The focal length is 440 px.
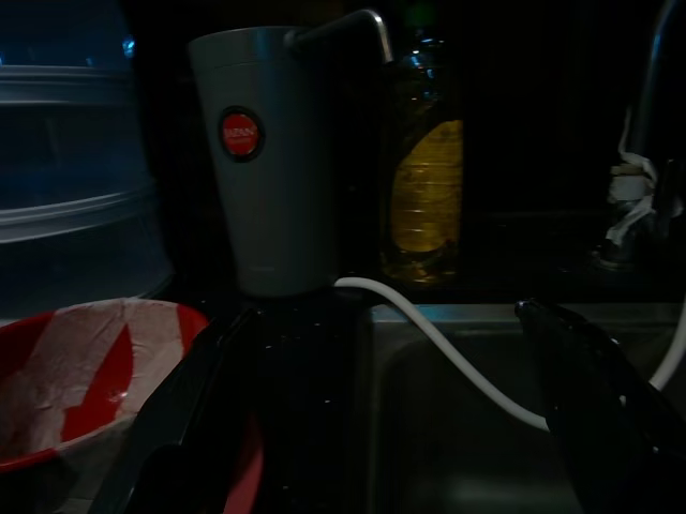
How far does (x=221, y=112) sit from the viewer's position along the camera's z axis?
375 millimetres

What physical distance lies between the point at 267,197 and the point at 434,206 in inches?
6.72

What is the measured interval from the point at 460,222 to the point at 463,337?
4.75 inches

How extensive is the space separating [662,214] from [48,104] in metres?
0.520

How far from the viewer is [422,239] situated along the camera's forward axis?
1.511 ft

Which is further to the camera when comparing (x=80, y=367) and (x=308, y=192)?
(x=308, y=192)

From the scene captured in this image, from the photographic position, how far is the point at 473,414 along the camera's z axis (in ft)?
1.390

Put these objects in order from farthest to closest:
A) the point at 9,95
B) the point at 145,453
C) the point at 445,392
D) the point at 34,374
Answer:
the point at 445,392, the point at 9,95, the point at 34,374, the point at 145,453

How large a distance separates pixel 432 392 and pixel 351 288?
130 mm

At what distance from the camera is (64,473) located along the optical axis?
0.146 meters

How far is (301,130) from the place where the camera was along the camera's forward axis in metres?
0.382

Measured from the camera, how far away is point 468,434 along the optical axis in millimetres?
433

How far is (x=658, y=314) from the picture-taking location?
41.4 cm

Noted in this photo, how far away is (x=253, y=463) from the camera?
20.6 cm

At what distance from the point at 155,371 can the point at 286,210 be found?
19.2 cm

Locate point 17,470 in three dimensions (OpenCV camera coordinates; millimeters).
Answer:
(-106, 69, 140)

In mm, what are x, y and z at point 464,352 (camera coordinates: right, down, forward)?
(114, 95, 424)

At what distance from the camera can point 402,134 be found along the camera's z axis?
43.1 centimetres

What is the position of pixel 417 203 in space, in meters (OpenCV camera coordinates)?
(0.073, -0.053, 0.452)

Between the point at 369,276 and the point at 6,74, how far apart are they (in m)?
0.351

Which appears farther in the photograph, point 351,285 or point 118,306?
point 351,285

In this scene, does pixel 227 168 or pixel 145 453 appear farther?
pixel 227 168

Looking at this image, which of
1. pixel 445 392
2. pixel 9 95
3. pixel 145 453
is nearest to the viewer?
pixel 145 453
